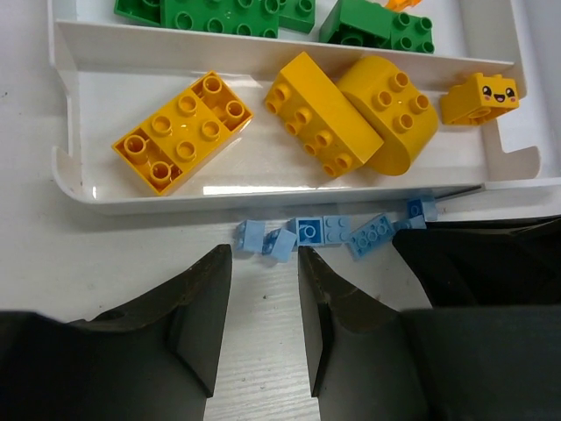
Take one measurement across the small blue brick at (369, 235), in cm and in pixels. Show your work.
Physical size ≈ 1.5 cm
Edge pixels: (363, 225), (376, 246)
Size in pixels = √((376 - 363)² + (246 - 225)²) = 25 px
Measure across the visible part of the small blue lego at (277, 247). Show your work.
Physical size ≈ 1.6 cm
Edge pixels: (273, 258), (284, 229)
Size in pixels = √((284 - 273)² + (258 - 229)²) = 31 px
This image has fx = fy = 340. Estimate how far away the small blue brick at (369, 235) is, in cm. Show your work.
Depth = focal length × physical size / size in pixels = 340 × 1.5 / 25 = 20.4 cm
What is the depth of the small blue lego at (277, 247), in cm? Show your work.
Depth = focal length × physical size / size in pixels = 340 × 1.6 / 31 = 17.5 cm
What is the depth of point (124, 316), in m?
0.073
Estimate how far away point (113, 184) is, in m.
0.168
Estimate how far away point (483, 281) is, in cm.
16.1
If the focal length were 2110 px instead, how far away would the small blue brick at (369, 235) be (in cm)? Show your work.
Depth = focal length × physical size / size in pixels = 2110 × 1.5 / 25 = 126.6 cm
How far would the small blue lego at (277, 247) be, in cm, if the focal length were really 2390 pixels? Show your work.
Depth = focal length × physical size / size in pixels = 2390 × 1.6 / 31 = 123.4 cm
